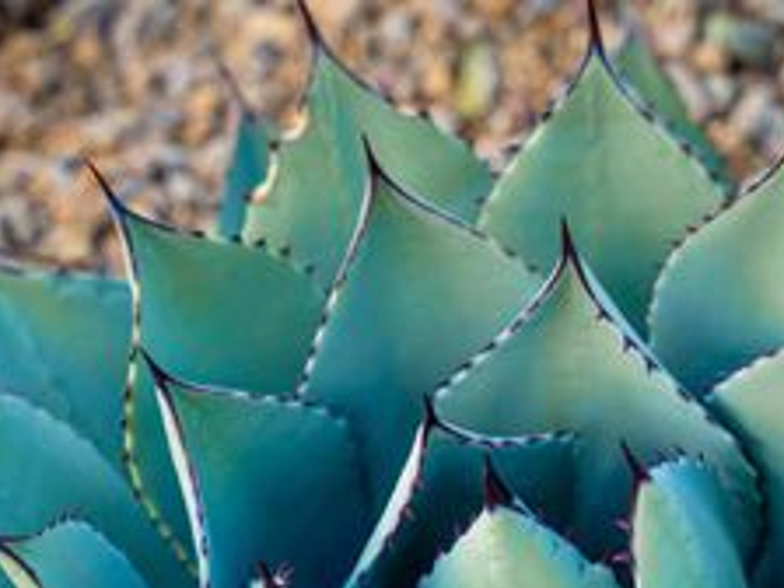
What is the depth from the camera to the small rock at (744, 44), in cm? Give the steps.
Edge pixels: (705, 40), (777, 40)
Physical size across the view ≈ 3.0 cm
Size in pixels = 777 - 705 = 72 px
Focal length ≈ 4720 px
Distance = focal length * physical size / size in pixels = 4720 * 3.0 / 72 = 196.7 cm
